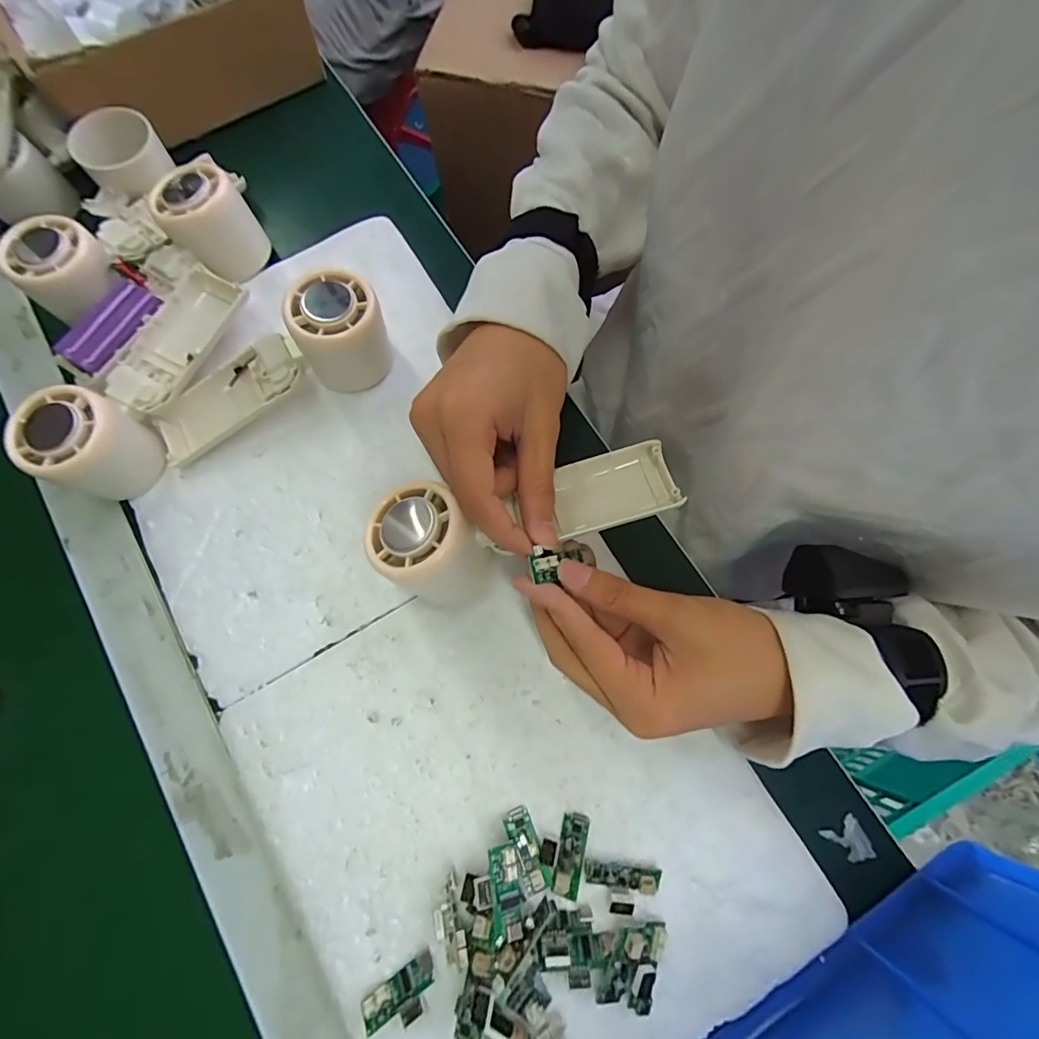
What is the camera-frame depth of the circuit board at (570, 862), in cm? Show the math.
Edges: (578, 813), (563, 897)
Real size across the view ≈ 4.6 cm
Size in pixels = √((578 − 563)² + (897 − 813)²) = 85 px
Focal length ≈ 500 px
Depth = focal length × real size / size in pixels = 500 × 4.6 / 85 = 27.1 cm
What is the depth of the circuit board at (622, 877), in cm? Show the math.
Edges: (583, 874), (660, 880)
Real size across the view ≈ 4.1 cm
Size in pixels = √((660 − 583)² + (880 − 874)²) = 77 px
Depth = focal length × real size / size in pixels = 500 × 4.1 / 77 = 26.6 cm
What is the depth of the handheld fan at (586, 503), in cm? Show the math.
Edges: (379, 572), (660, 443)
Real size across the view ≈ 17.8 cm
Size in pixels = √((660 − 379)² + (572 − 443)²) = 309 px
Depth = focal length × real size / size in pixels = 500 × 17.8 / 309 = 28.8 cm
